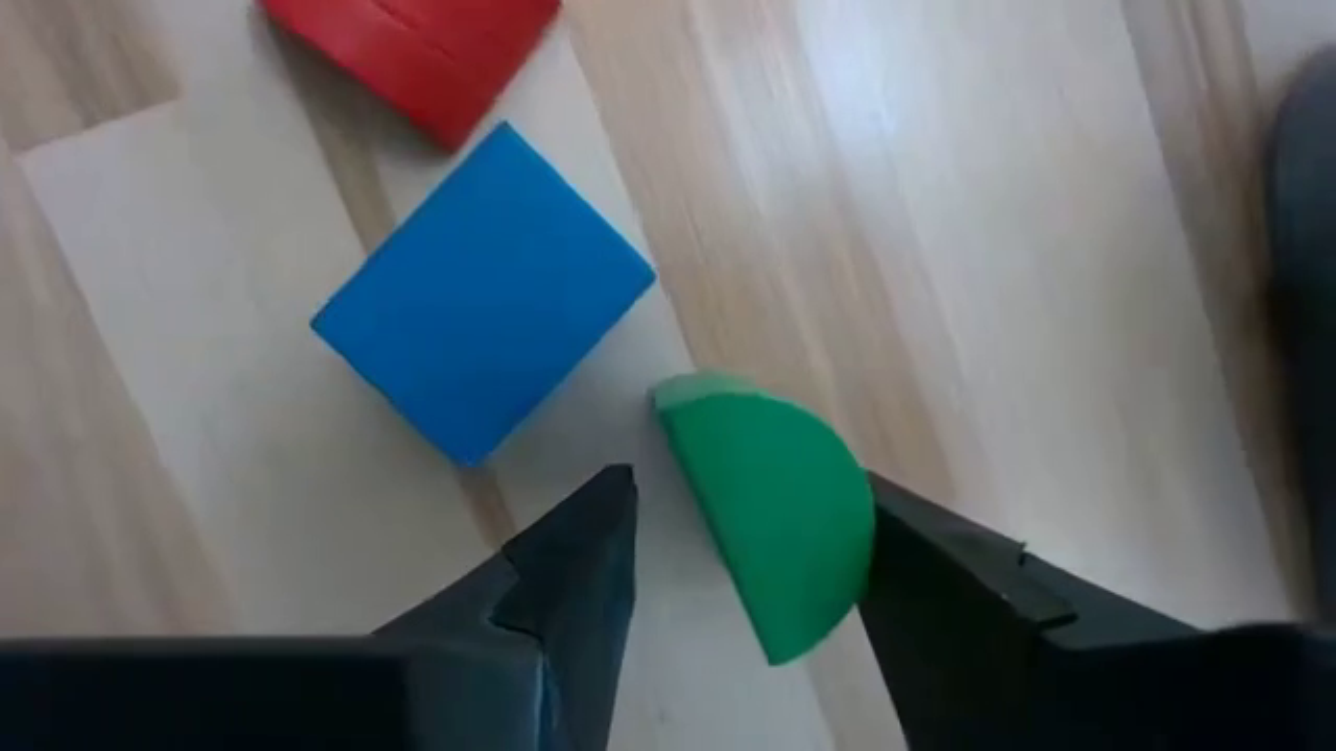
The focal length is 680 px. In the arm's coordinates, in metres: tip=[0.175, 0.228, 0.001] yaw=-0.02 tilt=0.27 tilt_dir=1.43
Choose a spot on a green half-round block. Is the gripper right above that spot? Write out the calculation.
Green half-round block: pixel (773, 503)
Where the gripper would land: (742, 495)
Error right in the picture ≈ 0.001 m
Error up in the picture ≈ 0.005 m
Picture right, in the arm's axes = (cos(yaw), sin(yaw)) = (cos(-0.02), sin(-0.02)) = (1.000, -0.020)
Picture up, in the arm's axes = (-sin(yaw), cos(yaw)) = (0.020, 1.000)
Move = error right * picture right + error up * picture up = 0.001 * (1.000, -0.020) + 0.005 * (0.020, 1.000) = (0.001, 0.005) m
New position = tip + move = (0.175, 0.228) + (0.001, 0.005) = (0.176, 0.233) m
Length of the move = sqrt(0.001^2 + 0.005^2) = 0.005 m
Lined up (within 0.02 m)? 0.005 < 0.02, so yes
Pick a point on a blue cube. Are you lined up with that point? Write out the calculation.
Blue cube: pixel (485, 291)
Where the gripper would land: (742, 495)
Error right in the picture ≈ -0.036 m
Error up in the picture ≈ 0.032 m
Picture right, in the arm's axes = (cos(yaw), sin(yaw)) = (cos(-0.02), sin(-0.02)) = (1.000, -0.020)
Picture up, in the arm's axes = (-sin(yaw), cos(yaw)) = (0.020, 1.000)
Move = error right * picture right + error up * picture up = -0.036 * (1.000, -0.020) + 0.032 * (0.020, 1.000) = (-0.035, 0.033) m
New position = tip + move = (0.175, 0.228) + (-0.035, 0.033) = (0.140, 0.261) m
Length of the move = sqrt((-0.035)^2 + 0.033^2) = 0.048 m
Lined up (within 0.02 m)? 0.048 >= 0.02, so no
